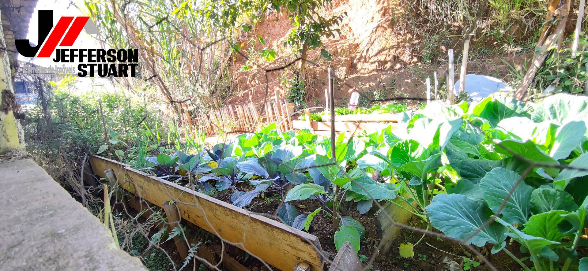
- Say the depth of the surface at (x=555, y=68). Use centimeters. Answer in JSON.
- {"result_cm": 549.3}
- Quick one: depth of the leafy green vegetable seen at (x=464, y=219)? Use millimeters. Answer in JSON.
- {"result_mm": 1266}
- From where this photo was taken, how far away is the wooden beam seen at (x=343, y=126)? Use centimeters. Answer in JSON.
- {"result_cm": 441.4}
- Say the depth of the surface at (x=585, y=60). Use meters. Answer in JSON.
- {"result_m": 5.153}
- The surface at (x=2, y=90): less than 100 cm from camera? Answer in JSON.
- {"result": false}
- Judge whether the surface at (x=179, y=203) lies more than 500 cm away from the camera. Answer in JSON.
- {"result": false}
